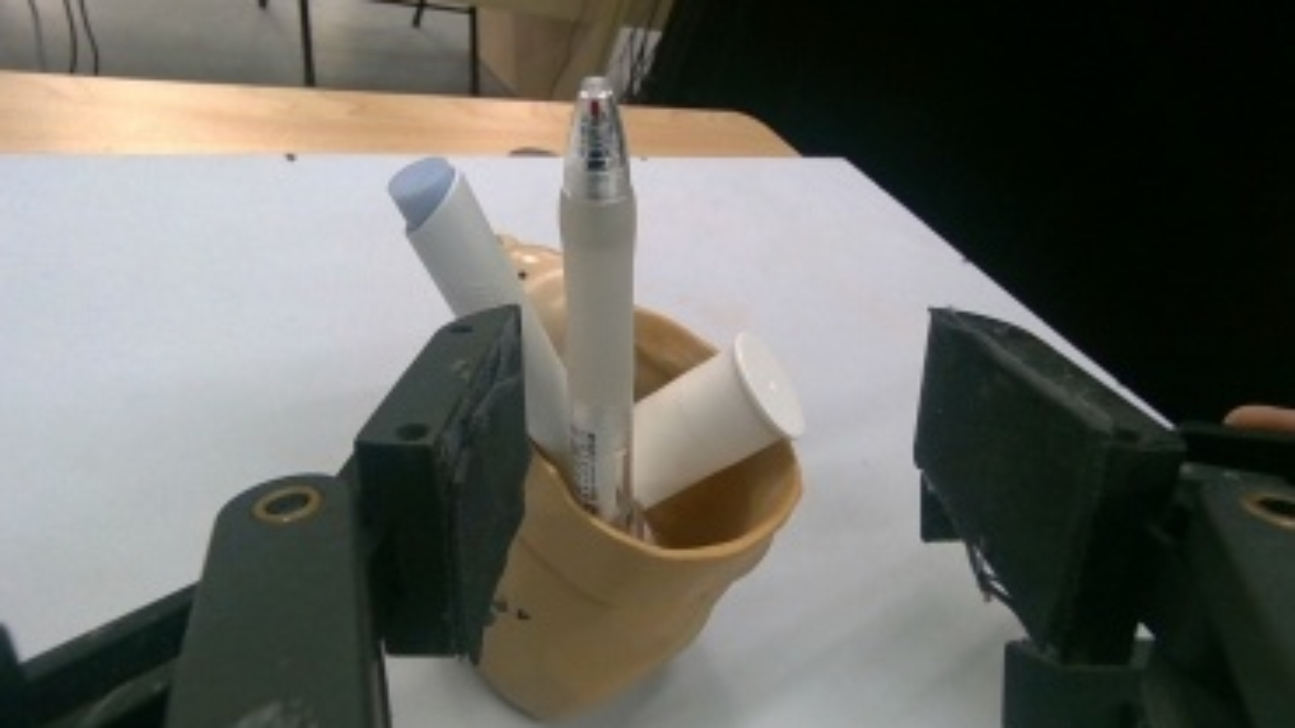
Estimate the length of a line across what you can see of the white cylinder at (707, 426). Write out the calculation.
Real size: about 2.3 cm
Edges: (684, 375), (726, 467)
Size in the image = sqrt((726 - 684)^2 + (467 - 375)^2) = 101 px
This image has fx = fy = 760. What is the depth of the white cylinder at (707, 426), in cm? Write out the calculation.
Distance = focal length * real size / size in the image = 760 * 2.3 / 101 = 17.3 cm
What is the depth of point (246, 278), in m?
0.268
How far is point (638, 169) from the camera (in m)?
0.440
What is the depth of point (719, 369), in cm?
17.0
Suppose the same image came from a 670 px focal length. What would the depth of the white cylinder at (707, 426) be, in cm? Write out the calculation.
Distance = focal length * real size / size in the image = 670 * 2.3 / 101 = 15.3 cm
